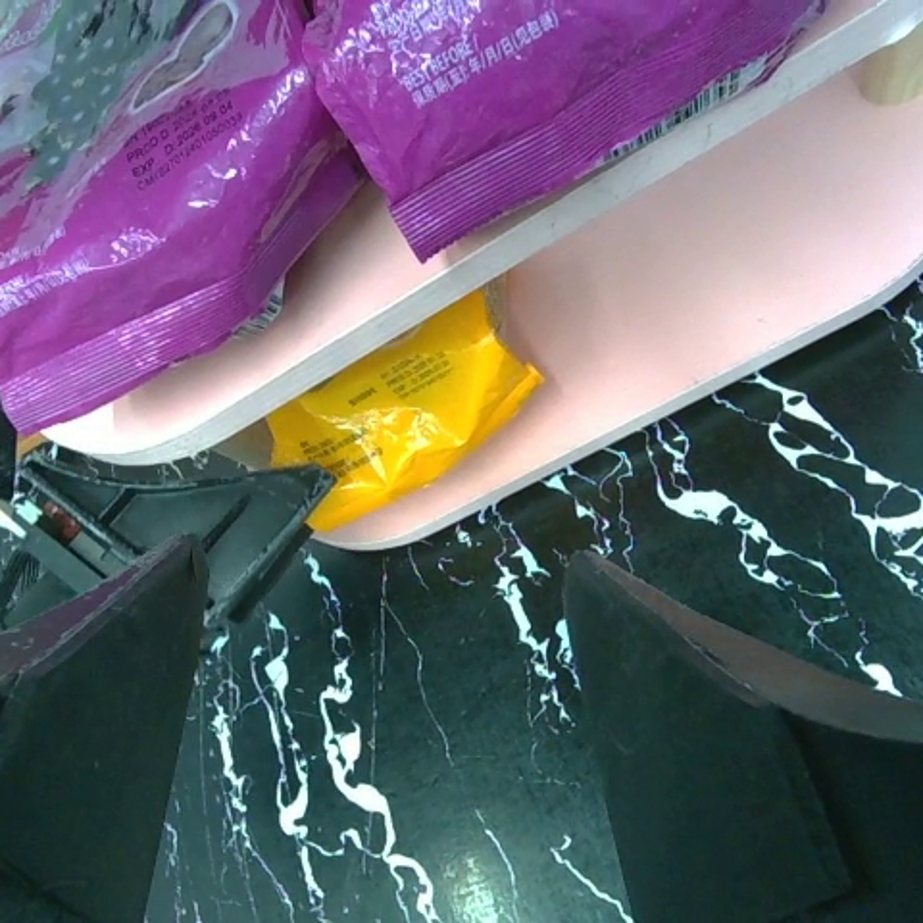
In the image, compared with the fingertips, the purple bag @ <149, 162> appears higher.
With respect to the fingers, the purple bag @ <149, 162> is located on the left.
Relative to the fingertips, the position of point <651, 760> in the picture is lower.
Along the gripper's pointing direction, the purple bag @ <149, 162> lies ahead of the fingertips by 99 millimetres.
